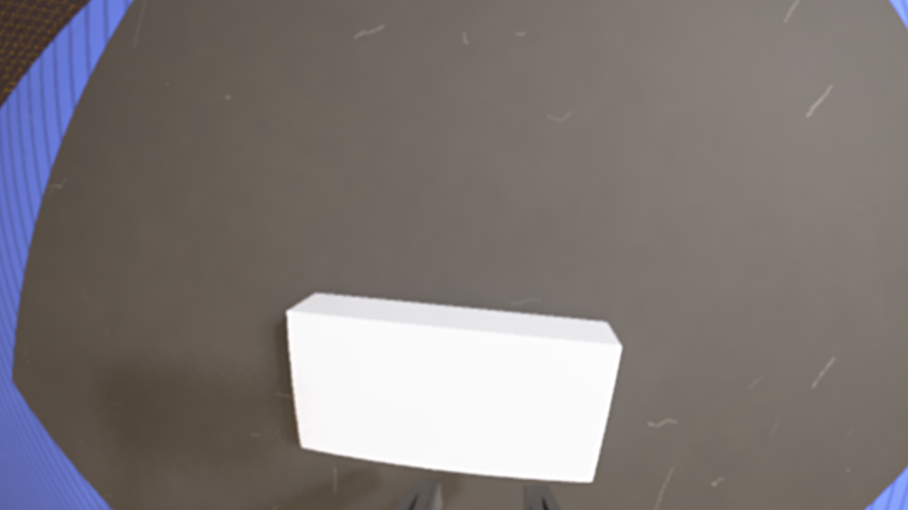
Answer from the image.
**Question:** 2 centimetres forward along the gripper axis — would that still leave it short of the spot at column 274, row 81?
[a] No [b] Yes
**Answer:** b

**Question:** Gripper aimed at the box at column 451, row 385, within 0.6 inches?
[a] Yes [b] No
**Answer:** b

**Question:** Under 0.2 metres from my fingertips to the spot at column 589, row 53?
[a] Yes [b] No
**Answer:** a

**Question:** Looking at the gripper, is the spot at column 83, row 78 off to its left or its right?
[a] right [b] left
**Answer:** b

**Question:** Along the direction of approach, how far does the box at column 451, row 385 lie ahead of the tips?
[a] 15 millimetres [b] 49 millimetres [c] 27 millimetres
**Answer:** a

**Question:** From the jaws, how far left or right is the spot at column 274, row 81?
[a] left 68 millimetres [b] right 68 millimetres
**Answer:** a

